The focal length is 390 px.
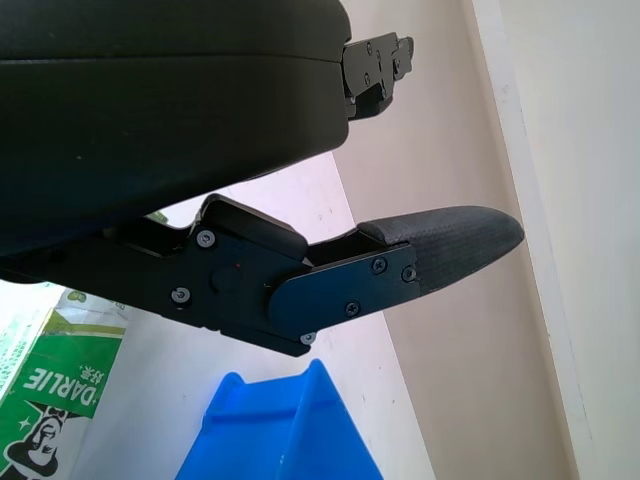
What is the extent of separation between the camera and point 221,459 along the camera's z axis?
0.198m

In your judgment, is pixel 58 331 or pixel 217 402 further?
pixel 217 402

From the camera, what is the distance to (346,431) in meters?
0.252

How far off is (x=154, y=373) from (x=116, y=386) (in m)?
0.022

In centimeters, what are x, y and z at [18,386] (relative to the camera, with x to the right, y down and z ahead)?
(-9.4, 4.7, 12.2)

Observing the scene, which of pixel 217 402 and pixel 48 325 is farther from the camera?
pixel 217 402

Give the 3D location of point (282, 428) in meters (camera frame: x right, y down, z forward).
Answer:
(-0.019, 0.097, 0.198)

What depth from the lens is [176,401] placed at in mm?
209

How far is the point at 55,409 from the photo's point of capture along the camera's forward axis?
0.423ft

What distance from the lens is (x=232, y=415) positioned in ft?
0.714

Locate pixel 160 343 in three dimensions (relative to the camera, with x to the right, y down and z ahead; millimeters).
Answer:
(-84, 57, 206)

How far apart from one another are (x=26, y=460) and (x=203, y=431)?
0.111m

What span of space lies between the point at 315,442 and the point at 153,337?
12.9 cm

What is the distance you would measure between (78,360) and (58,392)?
12 mm

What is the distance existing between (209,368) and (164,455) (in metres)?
0.051

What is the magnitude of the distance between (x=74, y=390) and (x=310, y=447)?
0.168 metres

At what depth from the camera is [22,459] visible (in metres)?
0.118

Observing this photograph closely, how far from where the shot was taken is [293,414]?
0.665 ft

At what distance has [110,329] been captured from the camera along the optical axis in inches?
6.04

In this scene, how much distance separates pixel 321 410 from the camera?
0.808 ft
